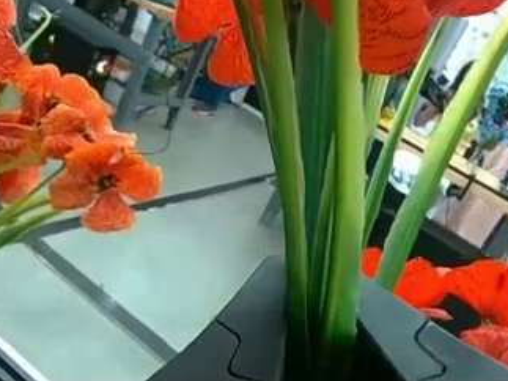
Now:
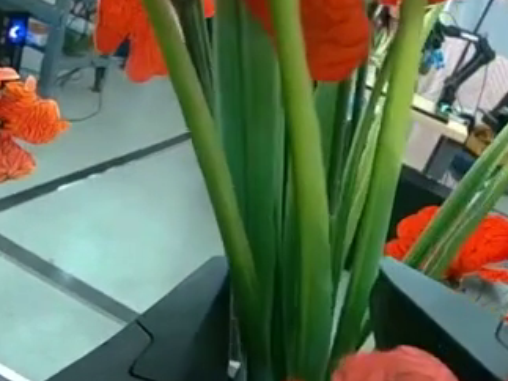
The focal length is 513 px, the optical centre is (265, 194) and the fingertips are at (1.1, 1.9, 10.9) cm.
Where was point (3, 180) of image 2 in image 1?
[108, 229]
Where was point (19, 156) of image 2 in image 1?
[124, 211]
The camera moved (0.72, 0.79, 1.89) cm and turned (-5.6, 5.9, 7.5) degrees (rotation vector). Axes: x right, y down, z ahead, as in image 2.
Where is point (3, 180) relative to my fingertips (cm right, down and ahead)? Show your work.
Match in image 1: (108, 229)
Lens distortion: small
With the camera's turn undone = (108, 229) rotated by (5.6, -5.9, -7.5) degrees = (52, 204)
Parallax in x = 52 − 3 = 49 px
Pixels from centre = 52 − 265 = -213 px
Depth = (focal length × move right − pixels from centre × move ahead) ÷ parallax = (513 × 0.72 − (-213) × 1.89) ÷ 49 = (369.36 − (-402.57)) ÷ 49 = 771.93 ÷ 49 = 15.8 cm
Right of the camera = (x − centre x) × depth ÷ focal length = (3 − 265) × 15.8 ÷ 513 = -8.1 cm
Down from the camera = (y − centre y) × depth ÷ focal length = (180 − 194) × 15.8 ÷ 513 = -0.4 cm
Offset = (right, down, depth) − fingertips = (-8.1, -0.4, 15.8) − (1.1, 1.9, 10.9) = (-9.2, -2.3, 4.9) cm
Between the fingers? no
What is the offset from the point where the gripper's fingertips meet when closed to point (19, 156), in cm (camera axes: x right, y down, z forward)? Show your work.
Match in image 1: (124, 211)
Lens distortion: small
With the camera's turn undone = (124, 211) rotated by (5.6, -5.9, -7.5) degrees = (66, 183)
Parallax in x = 66 − 19 = 47 px
Pixels from centre = 66 − 265 = -199 px
Depth = (focal length × move right − pixels from centre × move ahead) ÷ parallax = (513 × 0.72 − (-199) × 1.89) ÷ 47 = (369.36 − (-376.11)) ÷ 47 = 745.47 ÷ 47 = 15.9 cm
Right of the camera = (x − centre x) × depth ÷ focal length = (19 − 265) × 15.9 ÷ 513 = -7.6 cm
Down from the camera = (y − centre y) × depth ÷ focal length = (156 − 194) × 15.9 ÷ 513 = -1.2 cm
Offset = (right, down, depth) − fingertips = (-7.6, -1.2, 15.9) − (1.1, 1.9, 10.9) = (-8.7, -3.1, 5.0) cm
Between the fingers? no
